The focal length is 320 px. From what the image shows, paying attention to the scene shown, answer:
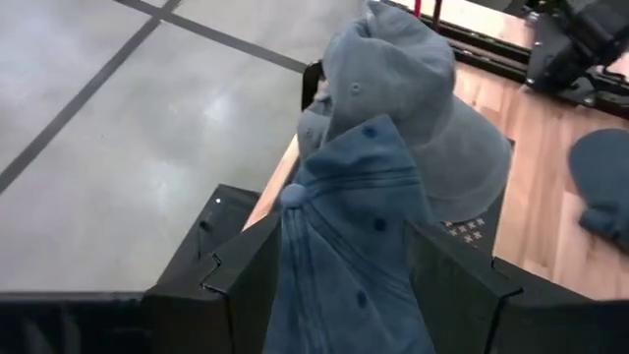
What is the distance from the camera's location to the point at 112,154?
4.720 ft

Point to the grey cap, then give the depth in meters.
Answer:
(403, 108), 0.239 meters

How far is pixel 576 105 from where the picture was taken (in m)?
0.596

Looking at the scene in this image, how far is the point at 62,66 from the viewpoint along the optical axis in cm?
165.1

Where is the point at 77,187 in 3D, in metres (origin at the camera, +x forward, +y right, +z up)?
(1.368, -1.040, -0.034)

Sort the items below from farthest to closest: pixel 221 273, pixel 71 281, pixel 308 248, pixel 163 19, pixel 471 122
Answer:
pixel 163 19, pixel 71 281, pixel 471 122, pixel 308 248, pixel 221 273

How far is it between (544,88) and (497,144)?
0.392m

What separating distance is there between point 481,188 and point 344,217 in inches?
7.28

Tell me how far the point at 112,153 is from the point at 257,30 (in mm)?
1010

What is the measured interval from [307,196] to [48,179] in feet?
5.473

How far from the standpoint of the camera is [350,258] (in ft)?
0.632

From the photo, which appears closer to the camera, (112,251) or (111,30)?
(112,251)

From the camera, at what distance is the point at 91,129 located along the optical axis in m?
1.493

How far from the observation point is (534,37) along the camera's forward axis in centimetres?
63.6

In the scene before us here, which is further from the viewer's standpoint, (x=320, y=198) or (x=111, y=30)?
(x=111, y=30)

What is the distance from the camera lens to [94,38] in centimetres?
173.9

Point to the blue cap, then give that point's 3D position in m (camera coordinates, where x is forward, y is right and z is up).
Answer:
[344,246], at (0.193, 0.017, -0.040)

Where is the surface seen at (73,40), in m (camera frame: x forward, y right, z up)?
(1.726, -1.335, 0.760)

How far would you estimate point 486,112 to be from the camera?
58.5cm
